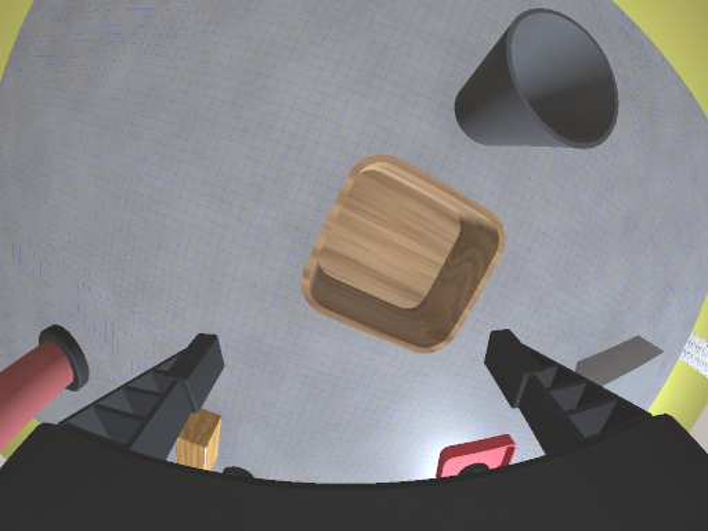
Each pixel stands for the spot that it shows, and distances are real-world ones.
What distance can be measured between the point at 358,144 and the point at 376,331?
0.454 ft

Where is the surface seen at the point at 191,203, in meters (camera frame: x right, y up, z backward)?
(-0.136, 0.051, -0.229)

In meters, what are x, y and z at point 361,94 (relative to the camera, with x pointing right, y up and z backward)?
(0.006, 0.132, -0.213)

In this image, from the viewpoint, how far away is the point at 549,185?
233mm

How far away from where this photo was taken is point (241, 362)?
267 mm

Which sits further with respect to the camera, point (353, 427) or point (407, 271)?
point (353, 427)

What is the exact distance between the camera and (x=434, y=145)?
0.224 metres

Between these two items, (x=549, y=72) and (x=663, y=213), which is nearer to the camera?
(x=549, y=72)

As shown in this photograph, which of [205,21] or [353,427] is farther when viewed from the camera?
[353,427]

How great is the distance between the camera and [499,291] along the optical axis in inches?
10.09

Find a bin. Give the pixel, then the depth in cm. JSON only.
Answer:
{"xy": [401, 256], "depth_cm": 24.3}

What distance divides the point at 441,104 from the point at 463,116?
0.027 m

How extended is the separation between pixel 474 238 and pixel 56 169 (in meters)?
0.419

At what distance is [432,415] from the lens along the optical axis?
28.9 centimetres

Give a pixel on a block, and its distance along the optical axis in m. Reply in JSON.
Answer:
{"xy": [199, 440], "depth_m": 0.238}

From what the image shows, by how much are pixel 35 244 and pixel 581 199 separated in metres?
0.607

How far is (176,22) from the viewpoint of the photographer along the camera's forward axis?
0.185 m

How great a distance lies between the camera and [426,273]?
247mm

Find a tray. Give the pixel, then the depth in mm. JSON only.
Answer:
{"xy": [474, 448], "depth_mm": 291}

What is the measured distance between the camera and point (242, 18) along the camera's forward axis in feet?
0.624

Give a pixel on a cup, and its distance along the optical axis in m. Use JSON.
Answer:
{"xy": [548, 82], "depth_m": 0.160}
